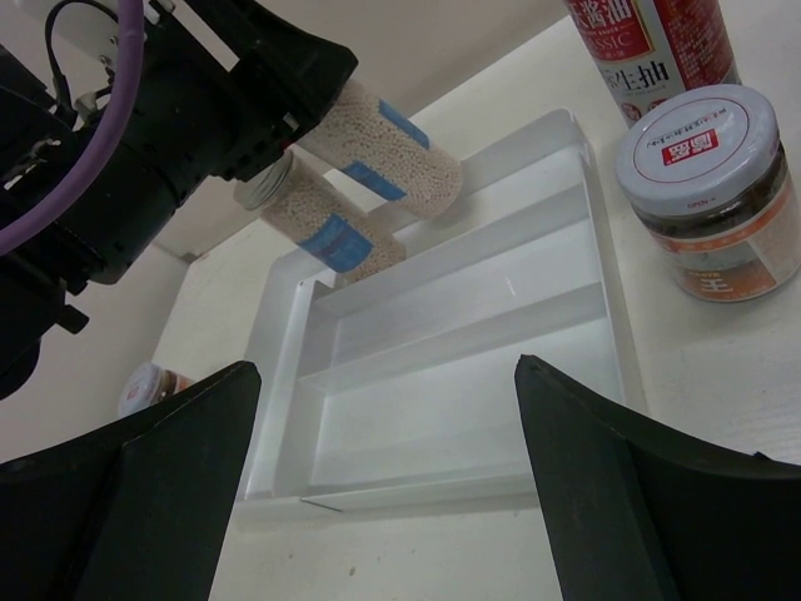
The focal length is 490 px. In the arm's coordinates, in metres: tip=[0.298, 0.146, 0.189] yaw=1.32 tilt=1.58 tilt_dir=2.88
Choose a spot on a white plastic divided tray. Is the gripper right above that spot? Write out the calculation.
White plastic divided tray: at (388, 406)
Spot straight below the gripper: (612, 507)
Offset right in the image ≈ -0.144 m
Offset up in the image ≈ 0.109 m
Image right, in the arm's axes = (cos(yaw), sin(yaw)) = (cos(1.32), sin(1.32)) = (0.248, 0.969)
Image up, in the arm's axes = (-sin(yaw), cos(yaw)) = (-0.969, 0.248)
Move = offset right × image right + offset up × image up = -0.144 × (0.248, 0.969) + 0.109 × (-0.969, 0.248) = (-0.141, -0.113) m
New position = tip + move = (0.298, 0.146) + (-0.141, -0.113) = (0.157, 0.033) m
Distance to move = √((-0.141)² + (-0.113)²) = 0.181 m
Lined up (within 0.02 m)? 0.181 ≥ 0.02, so no
